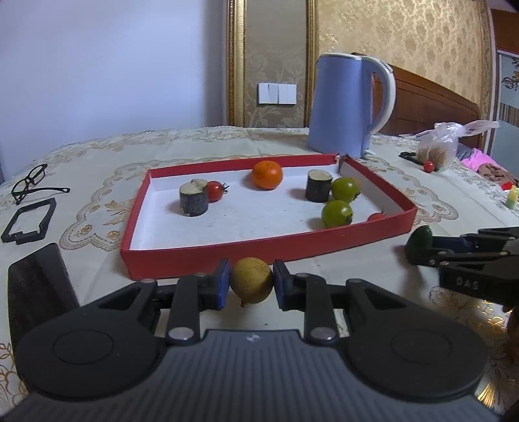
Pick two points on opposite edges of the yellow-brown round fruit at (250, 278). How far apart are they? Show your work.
Real size ≈ 2.8 cm
Endpoints: (247, 257), (255, 304)
Size in the image = √((255 − 247)² + (304 − 257)²) = 48 px
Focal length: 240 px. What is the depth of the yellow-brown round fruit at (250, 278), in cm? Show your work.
Distance = focal length × real size / size in the image = 240 × 2.8 / 48 = 14.0 cm
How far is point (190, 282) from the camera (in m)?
0.09
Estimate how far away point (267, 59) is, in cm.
87.5
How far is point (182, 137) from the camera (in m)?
0.62
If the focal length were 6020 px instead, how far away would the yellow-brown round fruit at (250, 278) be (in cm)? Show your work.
Distance = focal length × real size / size in the image = 6020 × 2.8 / 48 = 351.2 cm
